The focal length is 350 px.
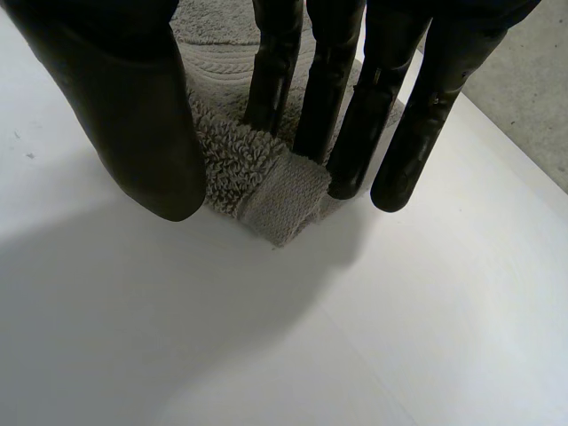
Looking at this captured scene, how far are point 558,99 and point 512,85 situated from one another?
61 mm

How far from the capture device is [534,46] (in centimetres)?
48.3

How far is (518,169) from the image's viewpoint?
0.45m

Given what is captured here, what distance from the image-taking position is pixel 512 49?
497mm

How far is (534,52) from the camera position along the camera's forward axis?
0.48 m

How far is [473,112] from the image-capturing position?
51.2 cm

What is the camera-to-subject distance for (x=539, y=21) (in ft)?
1.55

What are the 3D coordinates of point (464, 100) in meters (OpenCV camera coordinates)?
(0.277, -0.165, 0.524)

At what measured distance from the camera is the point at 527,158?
0.51 m

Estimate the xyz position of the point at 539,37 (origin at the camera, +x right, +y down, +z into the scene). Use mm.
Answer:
(355, -237, 477)

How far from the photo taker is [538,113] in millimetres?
503

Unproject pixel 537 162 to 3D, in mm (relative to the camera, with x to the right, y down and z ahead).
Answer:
(386, -71, 521)

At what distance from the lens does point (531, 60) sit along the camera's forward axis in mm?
489

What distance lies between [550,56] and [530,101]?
6.1cm
